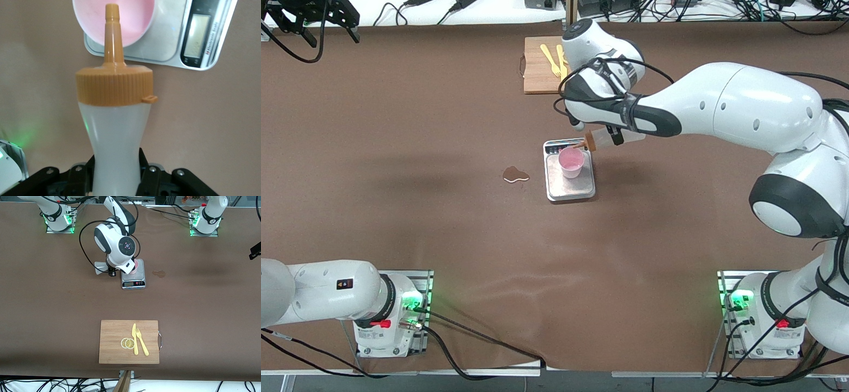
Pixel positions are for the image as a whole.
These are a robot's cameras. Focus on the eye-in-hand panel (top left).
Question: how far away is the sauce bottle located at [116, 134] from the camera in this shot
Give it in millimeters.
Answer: 93 millimeters

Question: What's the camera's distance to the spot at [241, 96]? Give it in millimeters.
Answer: 249 millimeters

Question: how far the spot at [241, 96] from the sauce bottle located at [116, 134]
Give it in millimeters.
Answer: 243 millimeters

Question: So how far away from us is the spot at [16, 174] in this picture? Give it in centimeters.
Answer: 51.2 centimeters

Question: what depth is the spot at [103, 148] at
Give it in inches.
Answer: 3.8 inches

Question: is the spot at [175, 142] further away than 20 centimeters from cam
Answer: yes

